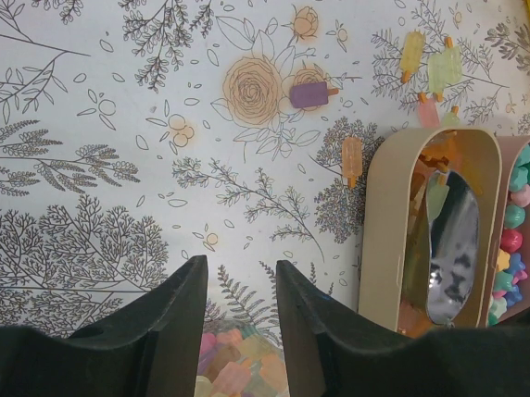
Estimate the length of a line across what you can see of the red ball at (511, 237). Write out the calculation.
Real size ≈ 2.3 cm
Edge pixels: (508, 252), (514, 229)
Apparent size = √((514 - 508)² + (252 - 229)²) = 24 px
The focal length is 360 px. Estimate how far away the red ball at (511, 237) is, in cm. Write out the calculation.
Depth = focal length × real size / apparent size = 360 × 2.3 / 24 = 34.5 cm
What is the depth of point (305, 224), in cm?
25.4
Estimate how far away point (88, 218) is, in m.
0.191
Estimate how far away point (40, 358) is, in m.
0.037
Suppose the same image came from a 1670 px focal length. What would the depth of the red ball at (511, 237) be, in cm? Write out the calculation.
Depth = focal length × real size / apparent size = 1670 × 2.3 / 24 = 160.0 cm
